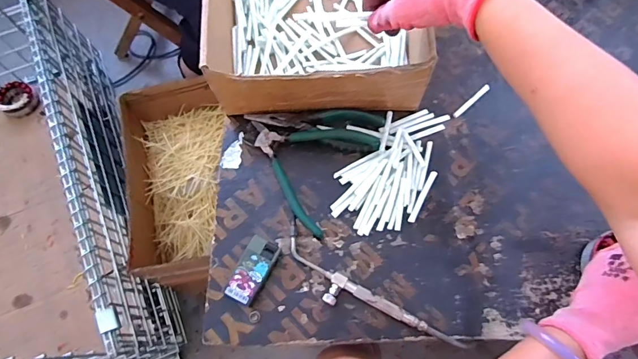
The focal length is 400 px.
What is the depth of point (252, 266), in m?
0.42
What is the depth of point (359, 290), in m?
0.40
